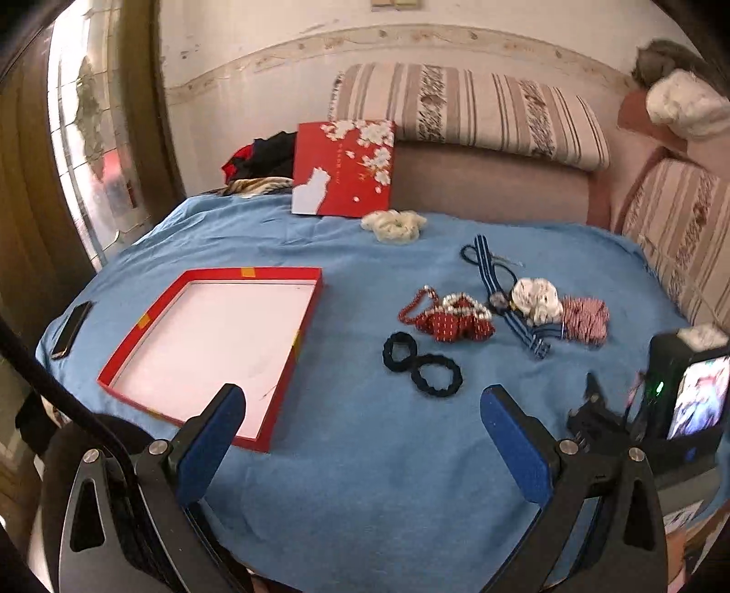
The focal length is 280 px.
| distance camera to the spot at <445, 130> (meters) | 0.534 |
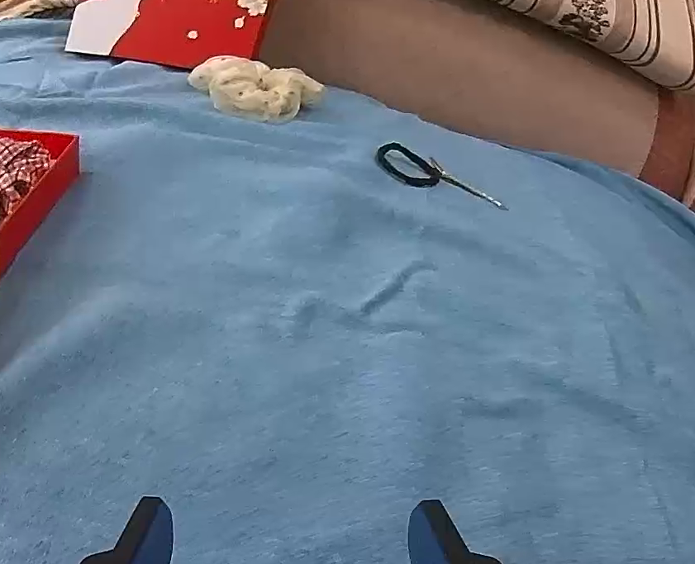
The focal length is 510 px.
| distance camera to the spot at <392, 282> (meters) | 0.314 |
